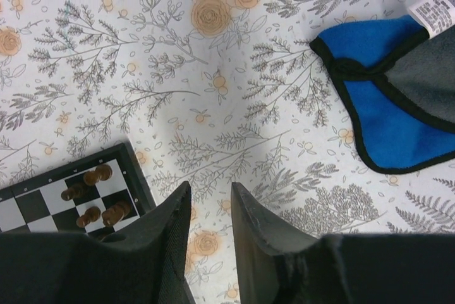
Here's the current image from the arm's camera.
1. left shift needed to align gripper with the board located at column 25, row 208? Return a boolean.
True
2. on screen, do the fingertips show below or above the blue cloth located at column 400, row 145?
Below.
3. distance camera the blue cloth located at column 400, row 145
25.6 cm.
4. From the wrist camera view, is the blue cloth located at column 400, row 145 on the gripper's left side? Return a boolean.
False
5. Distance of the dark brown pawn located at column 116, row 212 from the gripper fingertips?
15.2 cm.
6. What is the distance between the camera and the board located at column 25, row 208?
30.0 cm.
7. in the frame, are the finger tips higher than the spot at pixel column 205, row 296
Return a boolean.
True.
